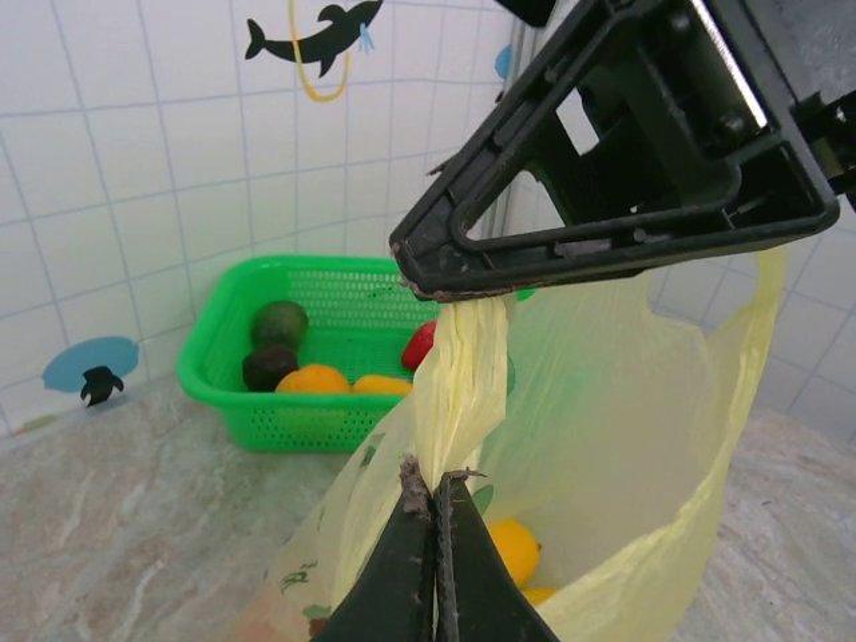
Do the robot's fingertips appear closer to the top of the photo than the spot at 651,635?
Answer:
yes
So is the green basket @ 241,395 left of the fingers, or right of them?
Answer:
left
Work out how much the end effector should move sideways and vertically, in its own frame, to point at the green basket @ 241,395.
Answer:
left 15.2 cm, down 17.3 cm
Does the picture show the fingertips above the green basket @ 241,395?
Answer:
no
